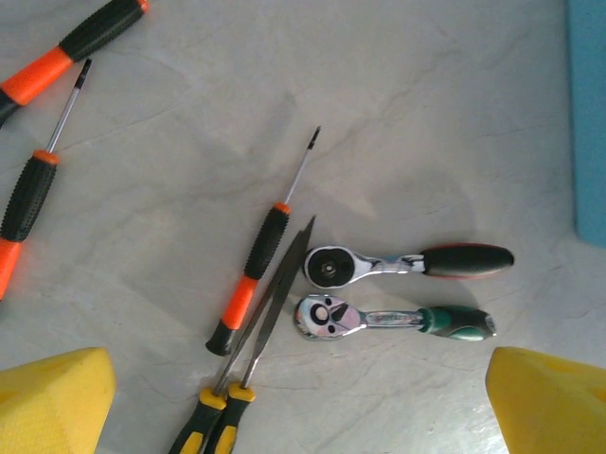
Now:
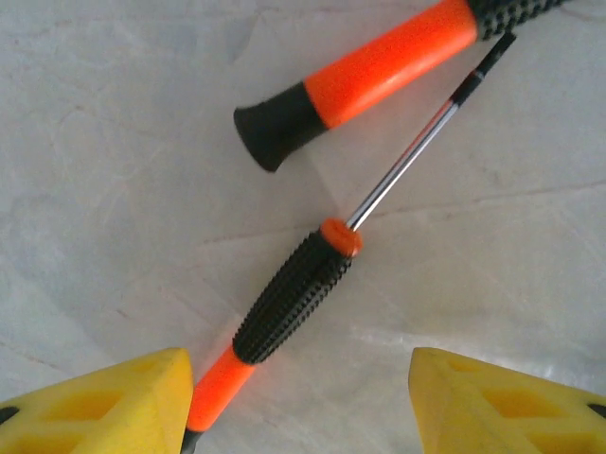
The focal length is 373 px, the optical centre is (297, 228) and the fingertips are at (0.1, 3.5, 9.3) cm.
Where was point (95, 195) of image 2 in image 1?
out of view
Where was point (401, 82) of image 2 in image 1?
[45, 82]
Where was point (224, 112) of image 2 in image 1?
out of view
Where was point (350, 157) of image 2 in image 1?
[41, 120]
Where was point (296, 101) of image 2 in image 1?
out of view
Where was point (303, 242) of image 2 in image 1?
[27, 164]
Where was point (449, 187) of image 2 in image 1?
[95, 127]
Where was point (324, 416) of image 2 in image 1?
[78, 277]
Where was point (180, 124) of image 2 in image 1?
out of view
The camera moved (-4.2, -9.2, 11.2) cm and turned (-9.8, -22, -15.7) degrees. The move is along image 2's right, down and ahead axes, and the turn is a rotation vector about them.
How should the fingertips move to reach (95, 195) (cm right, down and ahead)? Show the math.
Match in image 1: out of view, so can't triangulate
Depth ≈ 10.4 cm
Right of the camera = (x − centre x) × depth / focal length = (95 − 297) × 10.4 / 373 = -5.6 cm
Down from the camera = (y − centre y) × depth / focal length = (195 − 228) × 10.4 / 373 = -0.9 cm
Offset = (right, down, depth) − fingertips = (-5.6, -0.9, 10.4) − (0.1, 3.5, 9.3) = (-5.7, -4.4, 1.1) cm
Between the fingers? no
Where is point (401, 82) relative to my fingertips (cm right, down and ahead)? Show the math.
Match in image 1: (45, 82)
Lens distortion: small
With the camera's turn undone = (45, 82) rotated by (9.8, 22, 15.7) degrees = (255, -12)
Disparity in x = 255 − 401 = -146 px
Pixels from centre = 255 − 297 = -42 px
Depth = (focal length × move right − pixels from centre × move ahead) / disparity = (373 × (-4.2) − (-42) × 11.2) / (-146) = (-1566.6 − (-470.4)) / (-146) = -1096.2 / (-146) = 7.5 cm
Right of the camera = (x − centre x) × depth / focal length = (401 − 297) × 7.5 / 373 = 2.1 cm
Down from the camera = (y − centre y) × depth / focal length = (82 − 228) × 7.5 / 373 = -2.9 cm
Offset = (right, down, depth) − fingertips = (2.1, -2.9, 7.5) − (0.1, 3.5, 9.3) = (2.0, -6.4, -1.8) cm
Between the fingers? no
